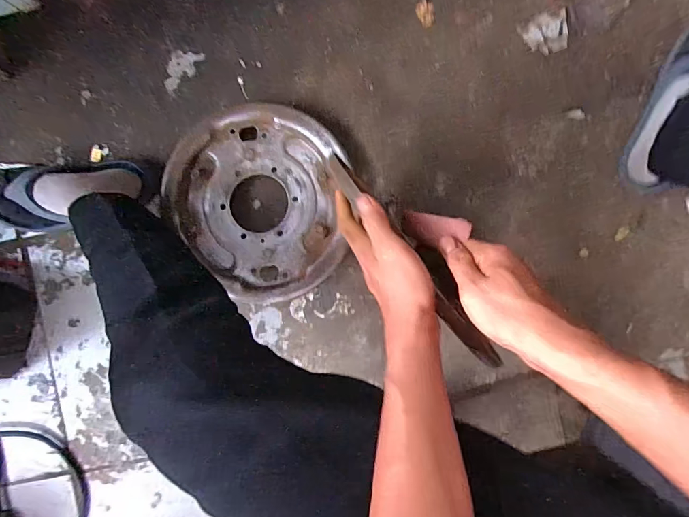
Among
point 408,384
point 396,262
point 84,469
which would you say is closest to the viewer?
point 408,384

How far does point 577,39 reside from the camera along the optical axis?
635 millimetres

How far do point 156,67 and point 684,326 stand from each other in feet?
2.994

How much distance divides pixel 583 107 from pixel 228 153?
0.547 metres

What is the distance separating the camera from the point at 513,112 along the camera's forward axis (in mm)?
643

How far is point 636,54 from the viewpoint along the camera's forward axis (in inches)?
24.63

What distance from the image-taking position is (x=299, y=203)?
0.647 meters

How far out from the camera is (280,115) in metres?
0.645

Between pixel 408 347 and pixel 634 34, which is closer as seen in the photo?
pixel 408 347

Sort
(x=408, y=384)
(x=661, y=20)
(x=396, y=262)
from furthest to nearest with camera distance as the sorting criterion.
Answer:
(x=661, y=20)
(x=396, y=262)
(x=408, y=384)

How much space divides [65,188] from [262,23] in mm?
385

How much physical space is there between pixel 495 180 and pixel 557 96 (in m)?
0.157

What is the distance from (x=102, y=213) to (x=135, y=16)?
0.343 metres

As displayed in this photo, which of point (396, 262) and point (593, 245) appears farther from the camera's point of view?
point (593, 245)

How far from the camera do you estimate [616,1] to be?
24.52 inches

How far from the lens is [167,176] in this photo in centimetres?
64.1

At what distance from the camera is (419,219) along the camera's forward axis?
38.2 centimetres

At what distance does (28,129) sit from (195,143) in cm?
29.1

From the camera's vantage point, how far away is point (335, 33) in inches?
25.64

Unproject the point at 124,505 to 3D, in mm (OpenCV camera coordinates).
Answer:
(-367, 411, 700)

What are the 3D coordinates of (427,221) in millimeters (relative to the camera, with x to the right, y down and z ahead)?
(74, -33, 373)

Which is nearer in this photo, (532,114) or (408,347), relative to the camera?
(408,347)

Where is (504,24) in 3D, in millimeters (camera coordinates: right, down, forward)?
(245, -358, 641)
